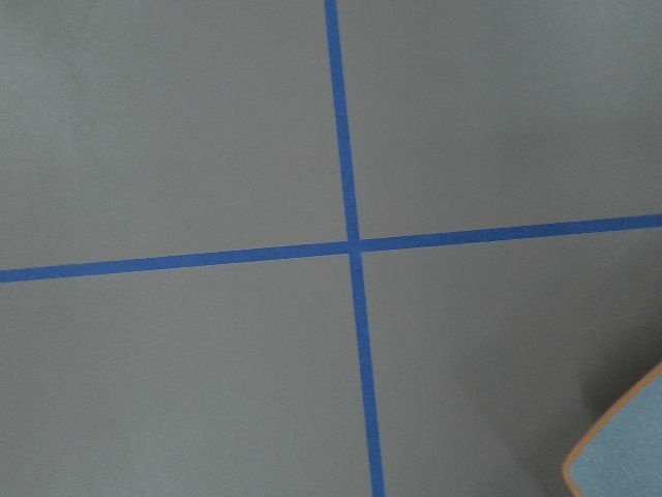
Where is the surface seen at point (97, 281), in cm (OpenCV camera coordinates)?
(-19.1, 2.5, 39.3)

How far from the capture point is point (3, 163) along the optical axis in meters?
0.40

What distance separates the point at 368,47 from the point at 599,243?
24.2 cm

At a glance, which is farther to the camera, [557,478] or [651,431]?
[557,478]

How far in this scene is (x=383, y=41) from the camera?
39.1 centimetres

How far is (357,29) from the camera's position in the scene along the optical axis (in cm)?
39.2

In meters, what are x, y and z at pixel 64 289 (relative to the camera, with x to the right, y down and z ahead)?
(-0.218, 0.032, 0.393)

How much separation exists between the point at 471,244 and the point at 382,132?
115 mm

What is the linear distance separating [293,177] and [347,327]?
0.422 feet

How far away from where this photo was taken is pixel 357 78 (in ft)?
1.28

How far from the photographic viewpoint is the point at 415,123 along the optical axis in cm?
38.7

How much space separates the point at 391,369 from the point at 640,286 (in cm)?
20.6

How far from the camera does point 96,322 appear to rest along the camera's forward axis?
15.41 inches

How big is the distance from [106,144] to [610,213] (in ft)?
1.35

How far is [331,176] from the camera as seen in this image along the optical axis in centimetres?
38.8

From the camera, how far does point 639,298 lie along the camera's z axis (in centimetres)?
37.6

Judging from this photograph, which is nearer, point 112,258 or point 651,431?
point 651,431

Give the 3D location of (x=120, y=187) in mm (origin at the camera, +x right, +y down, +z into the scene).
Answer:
(-173, -51, 394)

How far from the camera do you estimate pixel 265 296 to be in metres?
0.39

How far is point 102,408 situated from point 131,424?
0.03 m
